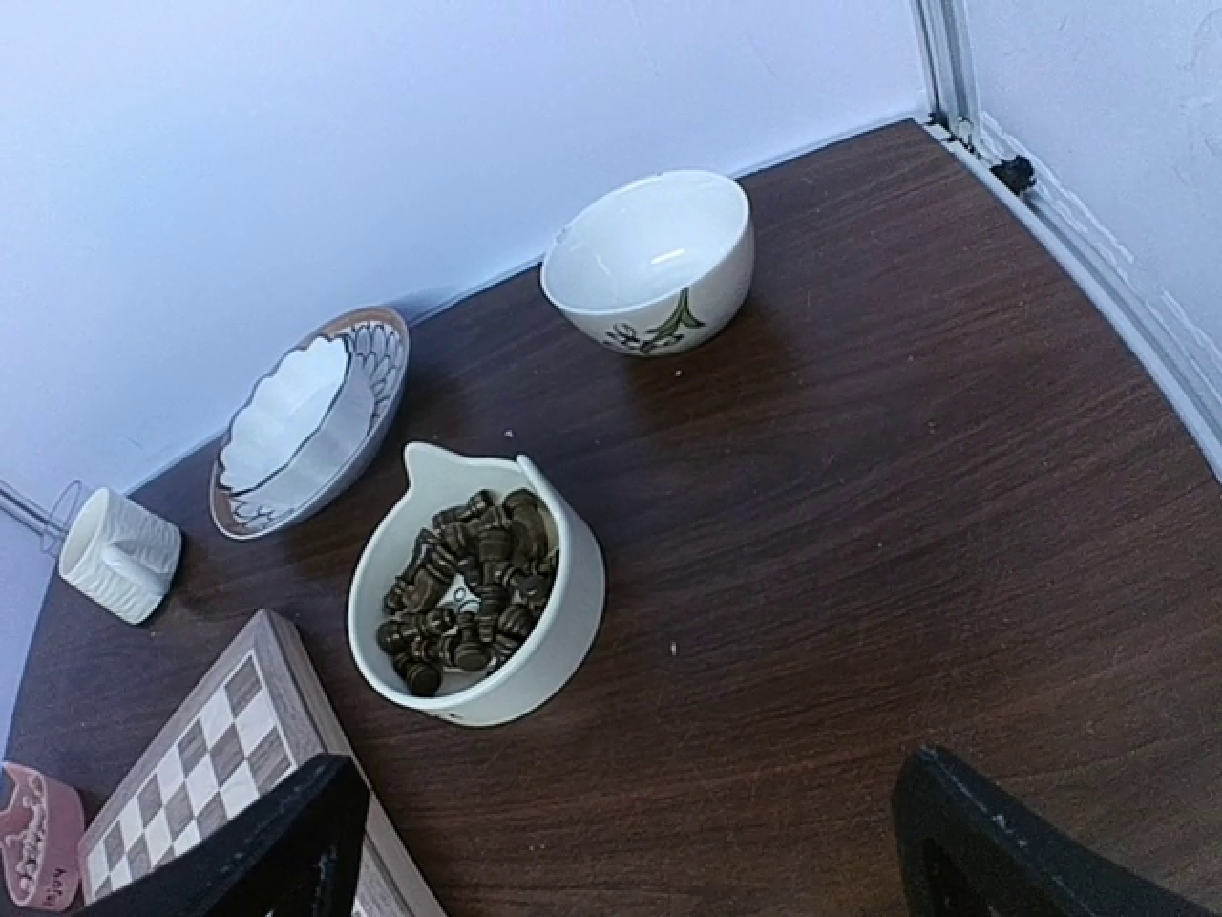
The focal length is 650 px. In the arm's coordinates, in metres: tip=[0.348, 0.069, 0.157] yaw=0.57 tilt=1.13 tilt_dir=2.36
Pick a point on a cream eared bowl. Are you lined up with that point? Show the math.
Cream eared bowl: at (554, 650)
Where the gripper would land, going straight down: (801, 840)
Gap right in the picture ≈ -0.088 m
Gap up in the picture ≈ 0.083 m
Picture right, in the arm's axes = (cos(yaw), sin(yaw)) = (cos(0.57), sin(0.57)) = (0.842, 0.540)
Picture up, in the arm's axes = (-sin(yaw), cos(yaw)) = (-0.540, 0.842)
Move = gap right × picture right + gap up × picture up = -0.088 × (0.842, 0.540) + 0.083 × (-0.540, 0.842) = (-0.119, 0.022) m
Goal = tip + move = (0.348, 0.069) + (-0.119, 0.022) = (0.229, 0.091) m
Distance to move = √((-0.119)² + 0.022²) = 0.121 m
Lined up (within 0.02 m)? 0.121 ≥ 0.02, so no
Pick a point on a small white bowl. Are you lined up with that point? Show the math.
Small white bowl: at (650, 258)
Where the gripper would land, going straight down: (801, 840)
Gap right in the picture ≈ -0.032 m
Gap up in the picture ≈ 0.303 m
Picture right, in the arm's axes = (cos(yaw), sin(yaw)) = (cos(0.57), sin(0.57)) = (0.842, 0.540)
Picture up, in the arm's axes = (-sin(yaw), cos(yaw)) = (-0.540, 0.842)
Move = gap right × picture right + gap up × picture up = -0.032 × (0.842, 0.540) + 0.303 × (-0.540, 0.842) = (-0.191, 0.238) m
Goal = tip + move = (0.348, 0.069) + (-0.191, 0.238) = (0.157, 0.307) m
Distance to move = √((-0.191)² + 0.238²) = 0.305 m
Lined up (within 0.02 m)? 0.305 ≥ 0.02, so no
